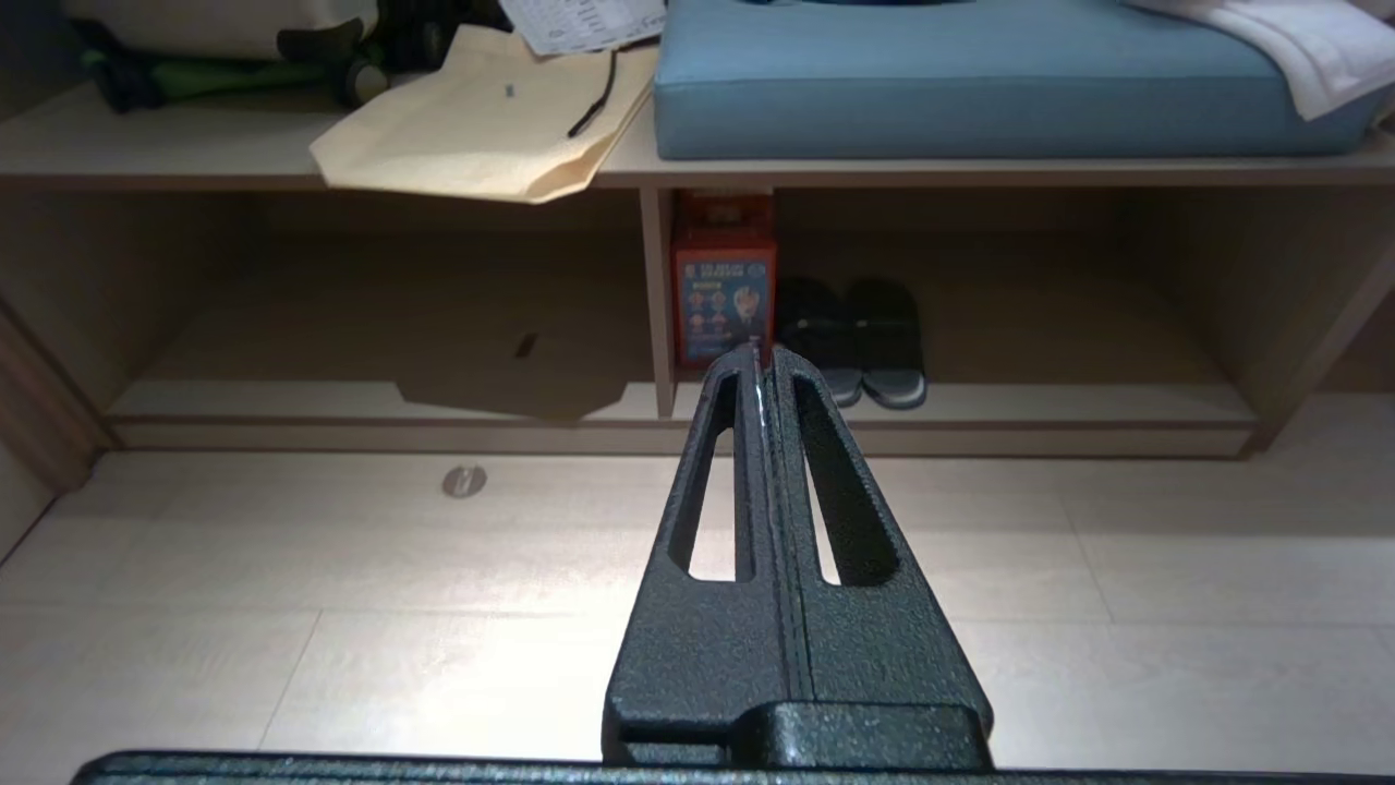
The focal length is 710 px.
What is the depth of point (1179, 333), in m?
1.058
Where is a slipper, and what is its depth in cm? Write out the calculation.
Location: (884, 314)
Edge pixels: (856, 348), (920, 339)
Apparent size = √((920 - 856)² + (348 - 339)²) = 65 px
True size ≈ 9.6 cm
Distance = focal length × true size / apparent size = 710 × 9.6 / 65 = 104.9 cm
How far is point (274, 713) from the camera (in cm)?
74.6
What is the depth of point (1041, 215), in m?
1.258
